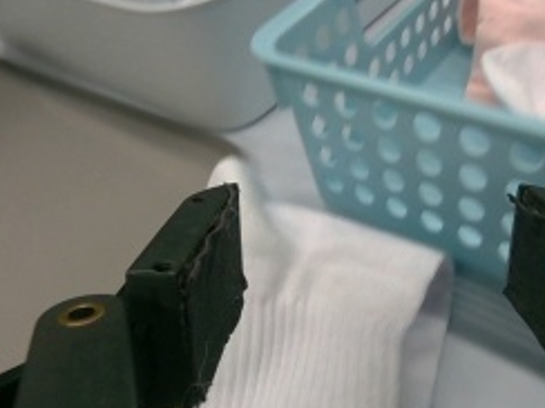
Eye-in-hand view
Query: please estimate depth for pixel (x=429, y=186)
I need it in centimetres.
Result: 15.9 cm.
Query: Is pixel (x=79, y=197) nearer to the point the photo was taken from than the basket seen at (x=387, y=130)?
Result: No.
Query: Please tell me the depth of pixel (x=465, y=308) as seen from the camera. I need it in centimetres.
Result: Close to 17.0 cm.
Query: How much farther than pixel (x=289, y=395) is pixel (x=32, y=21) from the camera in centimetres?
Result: Something like 16.7 cm.
